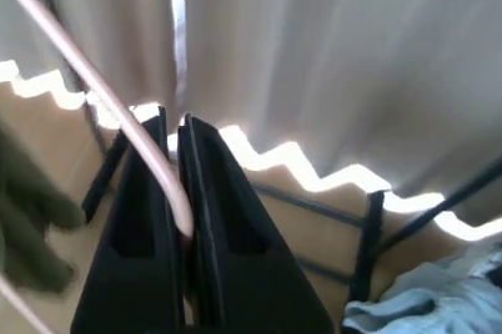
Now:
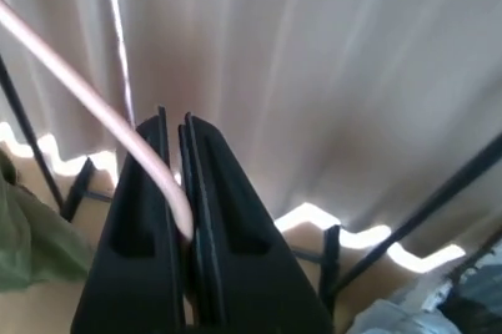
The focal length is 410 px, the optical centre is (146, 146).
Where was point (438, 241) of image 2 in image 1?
[494, 211]
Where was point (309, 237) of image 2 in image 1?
[351, 199]
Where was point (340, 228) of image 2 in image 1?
[386, 193]
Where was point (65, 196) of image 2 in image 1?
[109, 147]
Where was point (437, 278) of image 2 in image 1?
[489, 246]
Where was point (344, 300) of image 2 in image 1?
[384, 263]
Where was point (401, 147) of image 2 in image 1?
[464, 111]
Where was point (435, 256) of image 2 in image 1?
[488, 225]
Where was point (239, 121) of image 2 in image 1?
[290, 78]
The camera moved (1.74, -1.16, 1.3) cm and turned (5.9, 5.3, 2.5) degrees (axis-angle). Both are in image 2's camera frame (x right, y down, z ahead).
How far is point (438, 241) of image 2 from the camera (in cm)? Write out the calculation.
Same point in image 1: (494, 211)
Lens distortion: small
Without the rotation = (494, 211) rotated by (-5.9, -5.3, -2.5) degrees = (442, 235)
Shift in y = 235 - 241 = -6 px, too small to triangulate
Depth by eye ≈ 98.6 cm
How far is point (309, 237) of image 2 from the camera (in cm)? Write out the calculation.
Same point in image 1: (351, 199)
Lens distortion: small
Without the rotation = (351, 199) rotated by (-5.9, -5.3, -2.5) degrees = (312, 232)
Shift in y = 232 - 237 = -5 px, too small to triangulate
Depth by eye ≈ 113.0 cm
